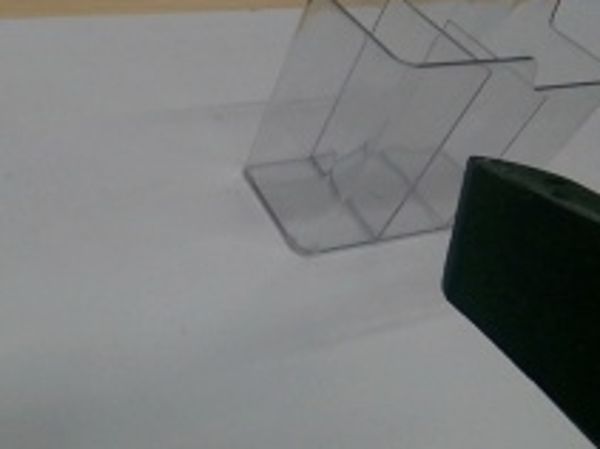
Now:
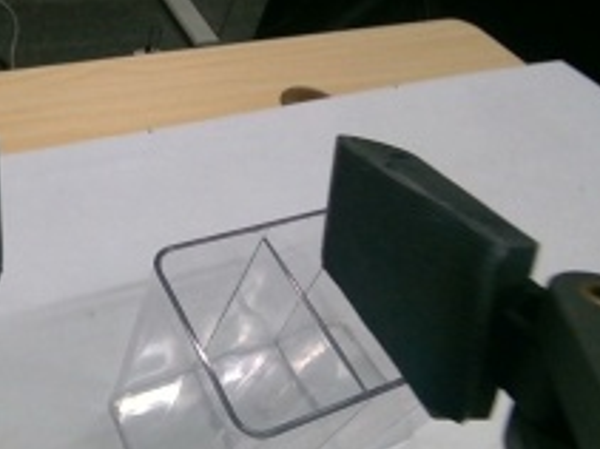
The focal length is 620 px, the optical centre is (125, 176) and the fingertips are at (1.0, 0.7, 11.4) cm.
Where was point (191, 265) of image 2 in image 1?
out of view
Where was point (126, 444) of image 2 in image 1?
[261, 195]
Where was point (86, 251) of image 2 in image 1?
[211, 78]
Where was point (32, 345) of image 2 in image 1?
[162, 133]
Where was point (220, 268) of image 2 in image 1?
out of view
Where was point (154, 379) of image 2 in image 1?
[282, 160]
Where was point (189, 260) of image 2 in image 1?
out of view
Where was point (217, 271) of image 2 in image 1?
out of view
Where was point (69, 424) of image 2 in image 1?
[205, 183]
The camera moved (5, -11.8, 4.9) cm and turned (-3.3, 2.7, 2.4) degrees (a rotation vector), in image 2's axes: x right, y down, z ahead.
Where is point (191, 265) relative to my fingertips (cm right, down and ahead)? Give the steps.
Match in image 1: out of view, so can't triangulate
Depth ≈ 20.1 cm
Right of the camera = (x - centre x) × depth / focal length = (191 - 125) × 20.1 / 620 = 2.1 cm
Down from the camera = (y - centre y) × depth / focal length = (265 - 176) × 20.1 / 620 = 2.9 cm
Offset = (right, down, depth) - fingertips = (2.1, 2.9, 20.1) - (1.0, 0.7, 11.4) = (1.1, 2.2, 8.7) cm
Between the fingers? no
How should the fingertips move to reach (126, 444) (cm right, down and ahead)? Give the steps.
Match in image 1: (261, 195)
Lens distortion: small
Corrected for the turn = (261, 195) rotated by (3.3, -2.7, -2.4) degrees = (231, 154)
Parallax in y = 154 - 444 = -290 px
Pixels from centre = 154 - 176 = -22 px
Depth = (focal length × move down - pixels from centre × move ahead) / parallax = (620 × (-11.8) - (-22) × 4.9) / (-290) = (-7316 - (-107.8)) / (-290) = -7208.2 / (-290) = 24.9 cm
Right of the camera = (x - centre x) × depth / focal length = (126 - 125) × 24.9 / 620 = 0.0 cm
Down from the camera = (y - centre y) × depth / focal length = (444 - 176) × 24.9 / 620 = 10.8 cm
Offset = (right, down, depth) - fingertips = (0.0, 10.8, 24.9) - (1.0, 0.7, 11.4) = (-1.0, 10.1, 13.5) cm
Between the fingers? no
